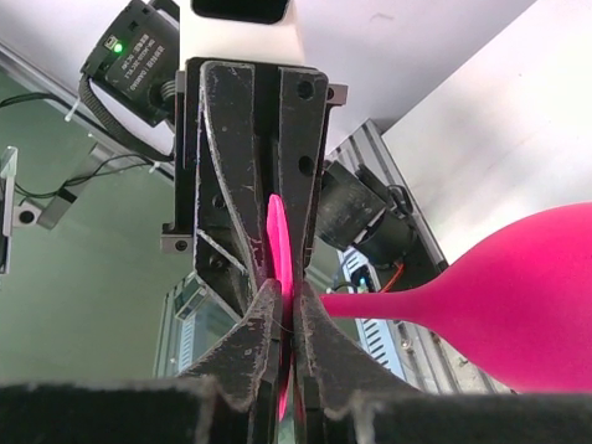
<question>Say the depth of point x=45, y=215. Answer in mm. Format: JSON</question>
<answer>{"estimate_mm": 838}</answer>
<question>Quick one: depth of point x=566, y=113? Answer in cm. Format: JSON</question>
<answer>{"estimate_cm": 52.7}</answer>
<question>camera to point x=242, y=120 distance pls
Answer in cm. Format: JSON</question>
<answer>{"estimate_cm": 20.3}</answer>
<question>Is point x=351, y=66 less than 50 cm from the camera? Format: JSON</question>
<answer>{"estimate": false}</answer>
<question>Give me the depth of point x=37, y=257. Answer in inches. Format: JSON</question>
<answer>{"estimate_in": 41.0}</answer>
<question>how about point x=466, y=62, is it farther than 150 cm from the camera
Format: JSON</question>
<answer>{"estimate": false}</answer>
